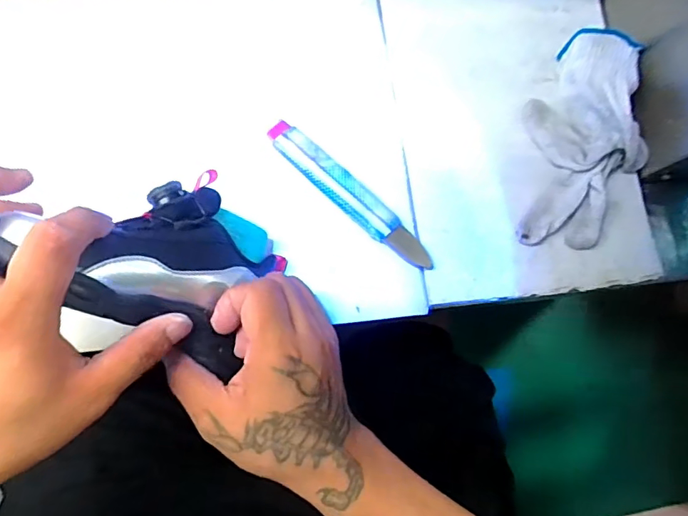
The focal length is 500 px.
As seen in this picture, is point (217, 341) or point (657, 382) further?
point (657, 382)

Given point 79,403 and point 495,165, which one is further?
point 495,165

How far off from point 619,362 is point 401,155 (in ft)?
3.892

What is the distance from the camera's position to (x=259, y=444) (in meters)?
0.288

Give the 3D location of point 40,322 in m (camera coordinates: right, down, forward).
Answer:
(-0.141, 0.030, 0.232)

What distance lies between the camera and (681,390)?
47.82 inches

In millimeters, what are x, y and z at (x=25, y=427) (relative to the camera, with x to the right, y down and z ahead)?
(-151, 80, 236)

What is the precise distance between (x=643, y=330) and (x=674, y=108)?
1.017 meters

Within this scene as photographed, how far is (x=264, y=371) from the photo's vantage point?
0.282m

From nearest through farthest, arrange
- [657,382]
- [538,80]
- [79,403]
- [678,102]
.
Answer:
[79,403], [678,102], [538,80], [657,382]

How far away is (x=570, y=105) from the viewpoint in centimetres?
41.5

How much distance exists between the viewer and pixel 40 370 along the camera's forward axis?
23.5 cm

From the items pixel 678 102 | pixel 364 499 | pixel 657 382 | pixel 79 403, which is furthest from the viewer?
pixel 657 382

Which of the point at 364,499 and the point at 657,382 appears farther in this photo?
the point at 657,382

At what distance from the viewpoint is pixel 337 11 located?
1.405 feet

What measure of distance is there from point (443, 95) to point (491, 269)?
0.153 metres

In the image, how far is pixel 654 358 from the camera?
3.934 feet

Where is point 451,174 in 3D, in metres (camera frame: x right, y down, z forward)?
(0.089, -0.068, 0.411)

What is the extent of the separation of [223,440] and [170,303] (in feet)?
0.283

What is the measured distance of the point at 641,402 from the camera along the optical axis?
1.301 metres

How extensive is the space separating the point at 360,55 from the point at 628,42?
217 mm

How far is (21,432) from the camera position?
236mm

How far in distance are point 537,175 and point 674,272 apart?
151 millimetres
